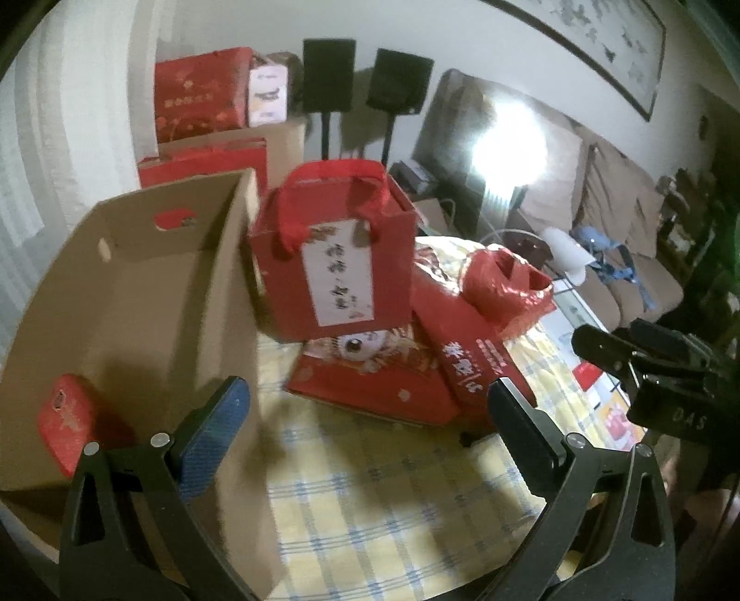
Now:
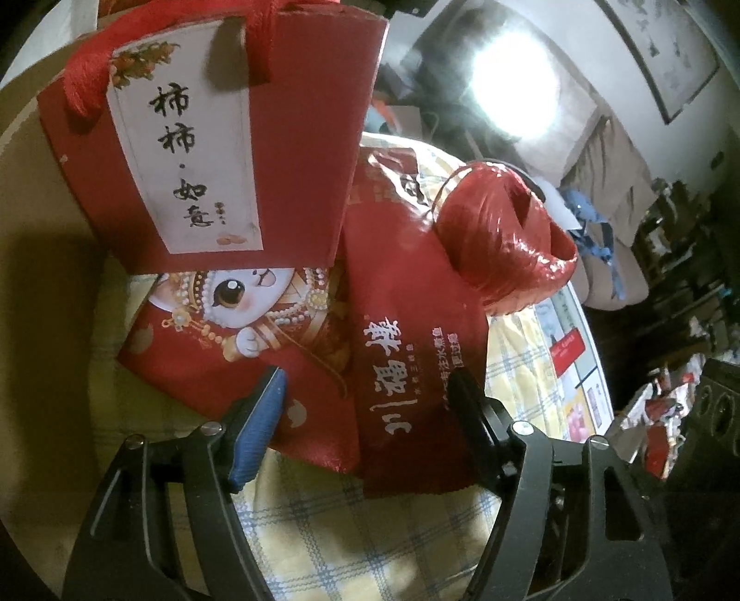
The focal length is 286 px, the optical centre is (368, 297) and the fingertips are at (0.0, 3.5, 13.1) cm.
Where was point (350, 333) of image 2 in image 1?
[434, 352]
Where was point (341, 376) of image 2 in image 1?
[424, 375]
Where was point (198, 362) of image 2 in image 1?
[343, 380]
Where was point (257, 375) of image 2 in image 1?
[377, 381]
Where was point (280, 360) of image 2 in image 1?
[389, 372]
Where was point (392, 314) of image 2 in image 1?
[454, 339]
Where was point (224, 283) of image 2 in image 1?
[350, 341]
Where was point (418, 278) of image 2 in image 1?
[457, 321]
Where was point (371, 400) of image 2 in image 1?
[457, 379]
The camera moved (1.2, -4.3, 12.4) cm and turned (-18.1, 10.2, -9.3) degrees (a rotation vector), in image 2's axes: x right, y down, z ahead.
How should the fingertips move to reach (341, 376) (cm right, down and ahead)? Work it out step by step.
Same point in image 1: (424, 375)
Lens distortion: small
With the camera's turn undone = (424, 375) rotated by (18.1, -10.2, 9.3) degrees = (366, 286)
Parallax in y = 286 - 376 = -90 px
Pixels from centre = 286 - 297 = -11 px
Depth = (focal length · move down - pixels from centre · move ahead) / parallax = (286 · (-4.3) - (-11) · 12.4) / (-90) = (-1229.8 - (-136.4)) / (-90) = -1093.4 / (-90) = 12.1 cm
Right of the camera = (x - centre x) · depth / focal length = (341 - 368) · 12.1 / 286 = -1.1 cm
Down from the camera = (y - centre y) · depth / focal length = (376 - 297) · 12.1 / 286 = 3.3 cm
From the fingertips = (right, down, depth) - fingertips = (-1.1, 3.3, 12.1) - (0.0, 3.5, 13.1) = (-1.1, -0.2, -1.0) cm
Between the fingers? yes
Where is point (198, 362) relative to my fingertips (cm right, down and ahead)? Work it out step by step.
Same point in image 1: (343, 380)
Lens distortion: too large to triangulate
Depth by eye ≈ 11.3 cm
Right of the camera ≈ -7.8 cm
Down from the camera ≈ 3.0 cm
From the fingertips = (right, down, depth) - fingertips = (-7.8, 3.0, 11.3) - (0.0, 3.5, 13.1) = (-7.8, -0.5, -1.8) cm
Between the fingers? no
